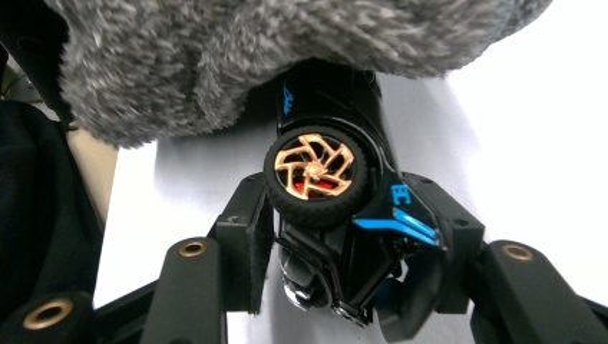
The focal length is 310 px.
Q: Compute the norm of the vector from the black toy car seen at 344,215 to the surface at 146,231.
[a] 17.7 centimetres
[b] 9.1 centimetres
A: [b]
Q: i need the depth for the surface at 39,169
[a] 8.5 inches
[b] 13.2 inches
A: [a]
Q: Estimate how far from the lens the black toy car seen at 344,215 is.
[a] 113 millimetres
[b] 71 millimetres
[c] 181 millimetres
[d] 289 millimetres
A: [b]
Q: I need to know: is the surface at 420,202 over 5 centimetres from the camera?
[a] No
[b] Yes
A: [b]
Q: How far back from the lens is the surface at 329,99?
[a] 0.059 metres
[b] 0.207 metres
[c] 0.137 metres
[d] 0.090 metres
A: [d]
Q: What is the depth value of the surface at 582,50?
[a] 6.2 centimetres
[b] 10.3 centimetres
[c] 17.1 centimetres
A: [c]
